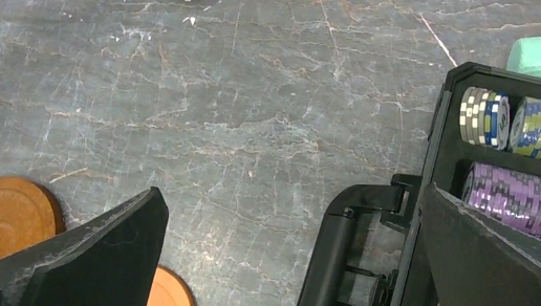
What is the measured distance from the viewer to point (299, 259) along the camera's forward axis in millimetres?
330

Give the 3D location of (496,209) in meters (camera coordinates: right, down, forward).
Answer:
(0.130, 0.032, 0.253)

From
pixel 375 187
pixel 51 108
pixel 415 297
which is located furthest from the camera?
pixel 51 108

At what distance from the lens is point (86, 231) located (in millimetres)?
106

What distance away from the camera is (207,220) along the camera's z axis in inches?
13.86

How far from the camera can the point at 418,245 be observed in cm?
26.7

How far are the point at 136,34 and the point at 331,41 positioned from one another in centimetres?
17.9

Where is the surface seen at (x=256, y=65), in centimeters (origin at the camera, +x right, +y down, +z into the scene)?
(-1.1, -7.5, 38.8)

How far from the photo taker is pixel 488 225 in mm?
103

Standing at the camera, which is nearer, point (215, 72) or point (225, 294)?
point (225, 294)

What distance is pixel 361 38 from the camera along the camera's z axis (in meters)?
0.38

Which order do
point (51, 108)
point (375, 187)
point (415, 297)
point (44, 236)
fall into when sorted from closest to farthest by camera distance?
point (415, 297)
point (375, 187)
point (44, 236)
point (51, 108)

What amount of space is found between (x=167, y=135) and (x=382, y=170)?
177 millimetres

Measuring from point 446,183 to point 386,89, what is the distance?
0.11 metres

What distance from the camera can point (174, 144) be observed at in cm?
37.8

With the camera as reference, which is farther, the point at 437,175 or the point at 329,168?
the point at 329,168

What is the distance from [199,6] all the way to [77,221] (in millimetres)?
215

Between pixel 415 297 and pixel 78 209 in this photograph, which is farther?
pixel 78 209

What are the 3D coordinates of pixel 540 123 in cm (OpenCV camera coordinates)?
(16.3, -1.8, 26.3)

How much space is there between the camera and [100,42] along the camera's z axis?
1.396ft

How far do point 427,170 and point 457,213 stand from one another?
17.5 cm

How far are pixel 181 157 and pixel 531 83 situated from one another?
10.32 inches

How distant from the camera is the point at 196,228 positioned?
1.153 feet
